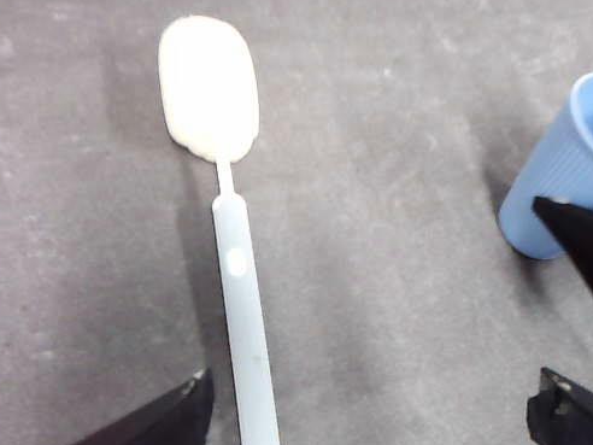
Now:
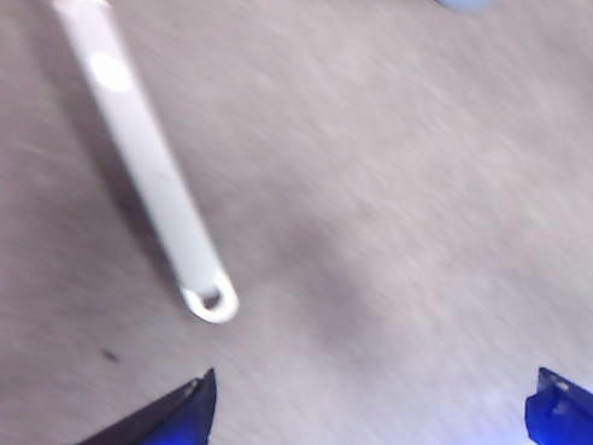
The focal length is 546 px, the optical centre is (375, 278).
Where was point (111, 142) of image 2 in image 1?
[219, 317]
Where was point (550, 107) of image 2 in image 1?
out of view
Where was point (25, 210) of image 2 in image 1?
[132, 361]
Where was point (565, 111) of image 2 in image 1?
out of view
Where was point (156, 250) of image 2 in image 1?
[227, 420]
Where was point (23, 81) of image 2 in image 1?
[165, 252]
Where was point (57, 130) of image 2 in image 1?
[179, 298]
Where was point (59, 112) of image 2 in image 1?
[185, 283]
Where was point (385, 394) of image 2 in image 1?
out of view
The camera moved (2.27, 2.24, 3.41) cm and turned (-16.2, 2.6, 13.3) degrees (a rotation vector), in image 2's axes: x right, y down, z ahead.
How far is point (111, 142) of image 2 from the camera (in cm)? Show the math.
Same point in image 1: (219, 317)
Lens distortion: small
With the camera's turn undone = (219, 317) rotated by (16.2, -2.6, -13.3) degrees = (185, 201)
Disparity in x = 185 - 111 = 74 px
Pixels from centre = 185 - 375 = -190 px
Depth = (focal length * move right - pixels from centre * move ahead) / disparity = (546 * 2.27 - (-190) * 3.41) / 74 = (1239.42 - (-647.9)) / 74 = 1887.32 / 74 = 25.5 cm
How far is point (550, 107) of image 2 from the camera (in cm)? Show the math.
Same point in image 1: out of view, so can't triangulate
Estimated depth ~ 33.9 cm
